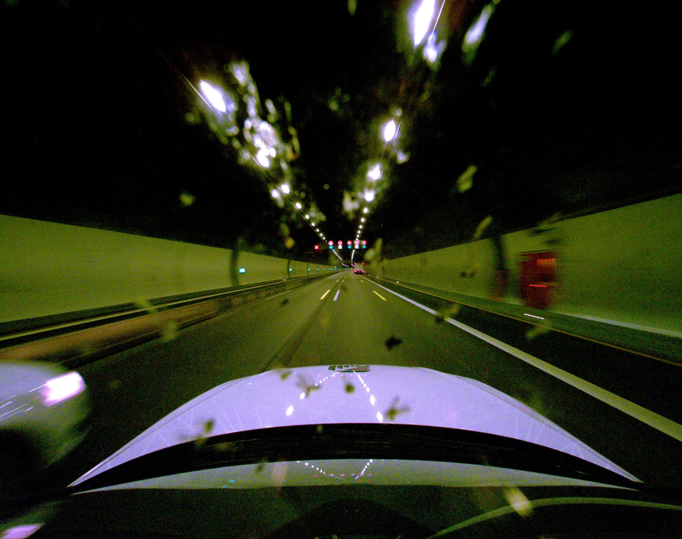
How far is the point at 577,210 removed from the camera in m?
7.57

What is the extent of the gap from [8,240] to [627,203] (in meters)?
16.6

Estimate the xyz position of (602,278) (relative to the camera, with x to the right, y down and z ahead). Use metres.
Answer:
(7.11, 0.29, 7.06)

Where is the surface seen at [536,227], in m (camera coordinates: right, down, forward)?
(6.96, -1.47, 9.32)

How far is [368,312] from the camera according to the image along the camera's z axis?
9.17 m

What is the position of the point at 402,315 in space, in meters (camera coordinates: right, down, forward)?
(1.86, 1.56, 8.40)

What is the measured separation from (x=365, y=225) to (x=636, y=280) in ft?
93.2

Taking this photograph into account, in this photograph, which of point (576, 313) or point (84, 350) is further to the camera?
point (576, 313)

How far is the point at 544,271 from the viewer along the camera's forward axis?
9.48m

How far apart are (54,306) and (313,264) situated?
61.3m

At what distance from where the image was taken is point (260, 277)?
92.3ft

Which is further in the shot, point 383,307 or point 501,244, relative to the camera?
point 501,244

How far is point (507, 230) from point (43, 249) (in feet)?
55.2

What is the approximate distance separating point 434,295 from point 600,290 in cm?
851

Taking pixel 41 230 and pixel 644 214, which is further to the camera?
pixel 41 230

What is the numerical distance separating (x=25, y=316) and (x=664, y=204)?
16.8m

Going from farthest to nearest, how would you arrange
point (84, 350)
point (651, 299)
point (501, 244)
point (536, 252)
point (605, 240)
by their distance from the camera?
point (501, 244)
point (536, 252)
point (605, 240)
point (651, 299)
point (84, 350)

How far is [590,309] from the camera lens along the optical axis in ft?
23.7

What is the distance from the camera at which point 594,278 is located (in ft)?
24.0

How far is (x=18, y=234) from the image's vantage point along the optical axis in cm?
748

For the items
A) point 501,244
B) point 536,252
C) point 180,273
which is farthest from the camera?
point 180,273

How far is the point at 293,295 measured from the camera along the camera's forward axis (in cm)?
1496

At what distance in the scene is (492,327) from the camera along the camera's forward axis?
6.71 metres
